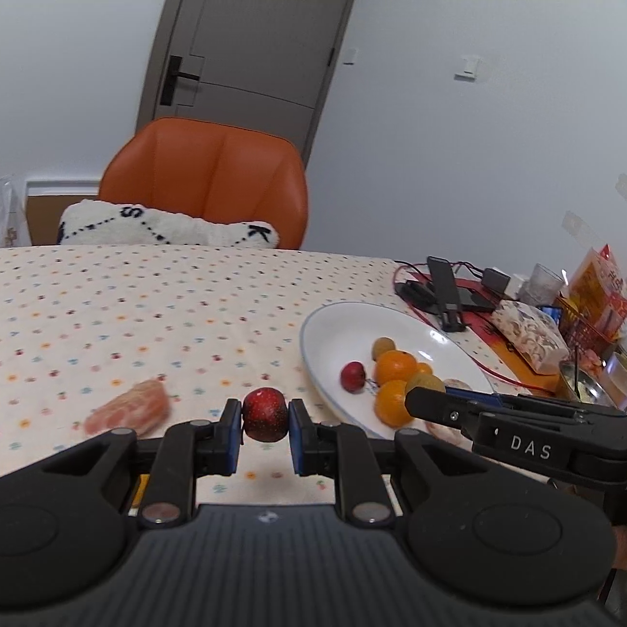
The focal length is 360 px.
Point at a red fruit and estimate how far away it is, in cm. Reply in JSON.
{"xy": [264, 408], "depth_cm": 15.0}
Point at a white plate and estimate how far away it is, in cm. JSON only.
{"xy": [339, 333], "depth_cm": 36.2}
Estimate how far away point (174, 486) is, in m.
0.071
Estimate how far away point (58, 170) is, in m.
1.319
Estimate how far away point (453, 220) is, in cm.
103.8
